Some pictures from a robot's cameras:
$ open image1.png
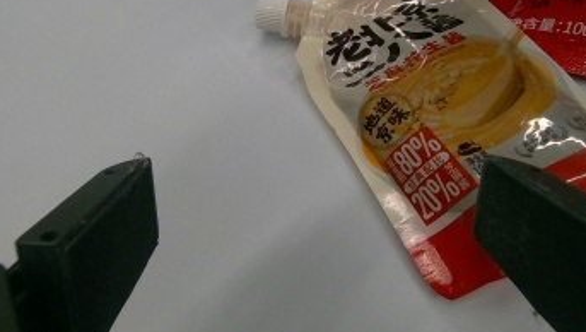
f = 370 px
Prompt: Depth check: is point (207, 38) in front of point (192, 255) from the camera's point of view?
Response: Nope.

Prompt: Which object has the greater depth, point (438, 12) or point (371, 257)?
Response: Point (438, 12).

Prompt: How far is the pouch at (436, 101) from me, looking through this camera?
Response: 14.6 centimeters.

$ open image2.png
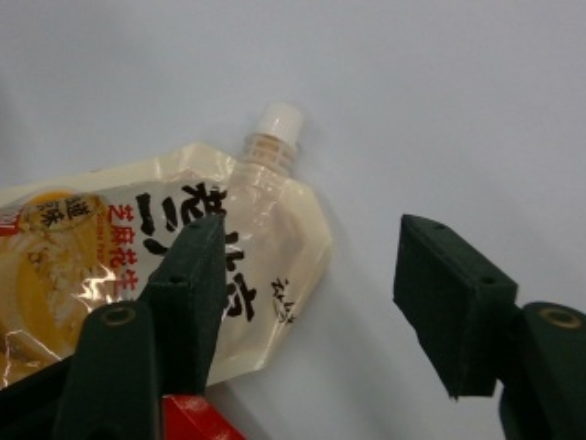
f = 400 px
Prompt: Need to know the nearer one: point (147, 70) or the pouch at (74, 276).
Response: The pouch at (74, 276).

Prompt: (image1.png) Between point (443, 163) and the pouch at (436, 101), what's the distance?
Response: 2.7 centimeters.

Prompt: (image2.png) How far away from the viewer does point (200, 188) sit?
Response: 15.3 centimeters.

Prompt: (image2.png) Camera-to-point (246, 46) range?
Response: 19.1 centimeters.

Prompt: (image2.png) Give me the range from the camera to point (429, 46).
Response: 20.0 centimeters.

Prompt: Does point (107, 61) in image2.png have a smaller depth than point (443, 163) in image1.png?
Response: Nope.

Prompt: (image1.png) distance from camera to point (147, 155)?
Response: 17.5 centimeters.

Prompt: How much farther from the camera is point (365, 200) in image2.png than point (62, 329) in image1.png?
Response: 10.4 centimeters.

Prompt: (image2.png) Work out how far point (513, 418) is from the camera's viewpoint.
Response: 6.8 centimeters.

